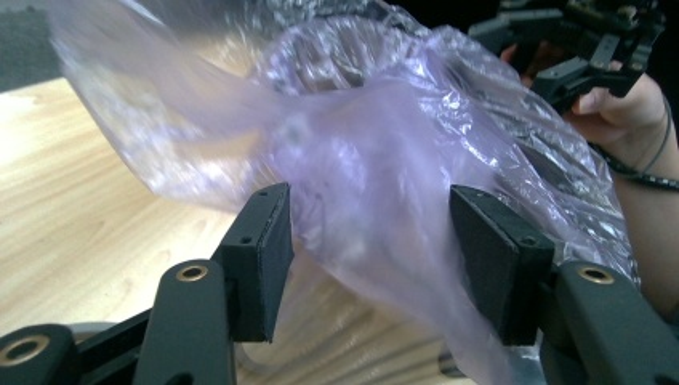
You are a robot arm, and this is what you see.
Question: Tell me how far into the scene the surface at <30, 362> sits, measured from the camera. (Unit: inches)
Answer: Depth: 2.0 inches.

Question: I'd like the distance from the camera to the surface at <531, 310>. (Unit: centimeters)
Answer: 7.5 centimeters, roughly.

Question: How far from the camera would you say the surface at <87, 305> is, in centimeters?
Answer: 27.8 centimeters or so.

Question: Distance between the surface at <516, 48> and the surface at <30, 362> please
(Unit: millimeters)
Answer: Roughly 340 millimeters in a straight line.

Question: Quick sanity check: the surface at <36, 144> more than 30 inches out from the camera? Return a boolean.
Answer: false

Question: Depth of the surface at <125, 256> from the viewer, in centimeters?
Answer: 31.4 centimeters, roughly.

